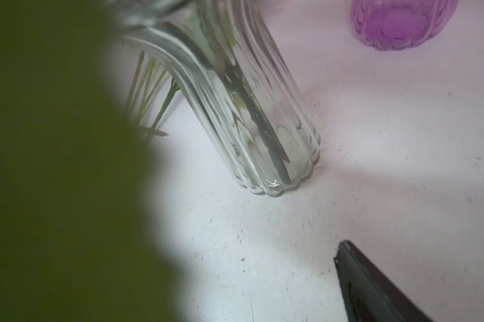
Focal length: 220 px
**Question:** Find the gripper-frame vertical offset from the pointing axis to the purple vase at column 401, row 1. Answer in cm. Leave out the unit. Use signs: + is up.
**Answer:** 9.6

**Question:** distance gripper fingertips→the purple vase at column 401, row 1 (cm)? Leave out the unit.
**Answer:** 26.6

